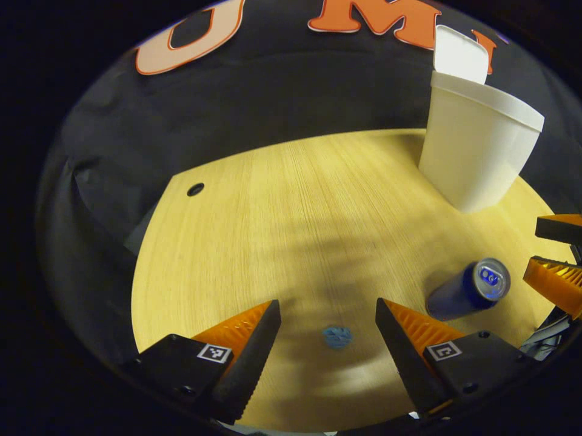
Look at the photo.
Query: How long would a straight line from the point at (418,174) to the point at (435,203) be (inches)? Roughly is fine. Leave out the unit.
Result: 4
Query: Work out how far the point at (215,102) is from the point at (308,211). (in inches) Roughly is fine. Leave out the unit.
Result: 14
Query: What depth would a depth sensor at the camera report for the point at (267,240) (inches)? Roughly is fine. Leave out the unit.
Result: 12
Query: What's the distance from my viewpoint to the point at (215,102) (inches)? Roughly is fine. Leave out the unit.
Result: 13
Query: Report the depth value at the point at (396,94). (in inches) Roughly is fine. Leave out the unit.
Result: 13
Query: Camera distance of the point at (452,210) (inches)? Roughly is fine. Leave out the unit.
Result: 11
Query: what is distance of the point at (418,174) to the camera
(in inches) Roughly is fine. Leave out the unit.
Result: 14
